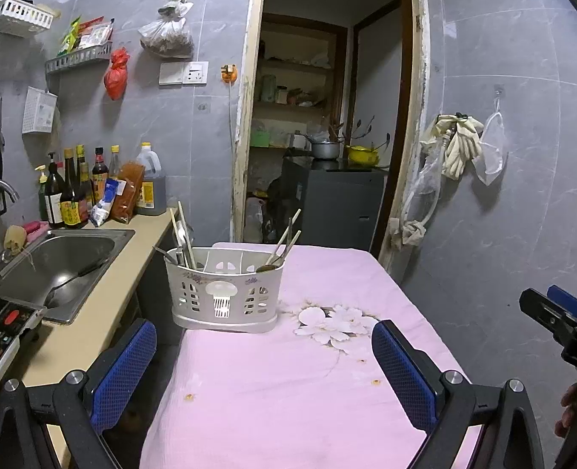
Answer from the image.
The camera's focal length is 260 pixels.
The white slotted plastic utensil caddy near 225,291 appears at a camera distance of 14.8 inches.
The steel sink near 56,270 appears at a camera distance of 23.0 inches.
The beige counter near 98,316 appears at a camera distance of 14.3 inches.
Point 438,322 appears at a camera distance of 37.4 inches.
The pink flowered tablecloth near 290,397 appears at a camera distance of 12.1 inches.
Point 216,228 appears at a camera distance of 38.9 inches.
The actual distance between the beige counter near 98,316 and the white slotted plastic utensil caddy near 225,291 is close to 9.9 inches.
Measured from the camera, point 395,170 is 44.2 inches away.
